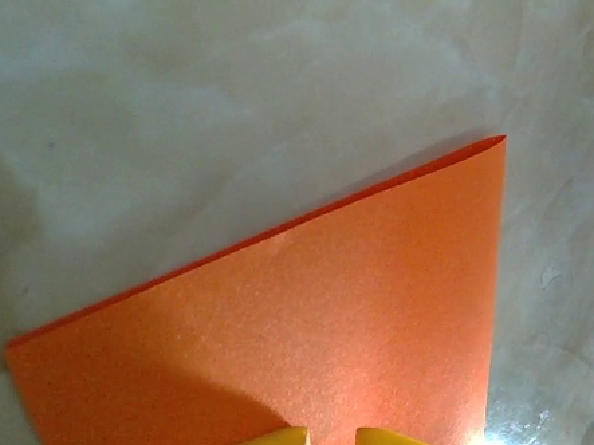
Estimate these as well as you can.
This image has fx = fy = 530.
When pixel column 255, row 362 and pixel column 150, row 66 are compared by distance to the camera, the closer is pixel column 150, row 66.
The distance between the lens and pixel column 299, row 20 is 6.9cm.
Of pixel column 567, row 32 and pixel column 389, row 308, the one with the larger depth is pixel column 567, row 32.
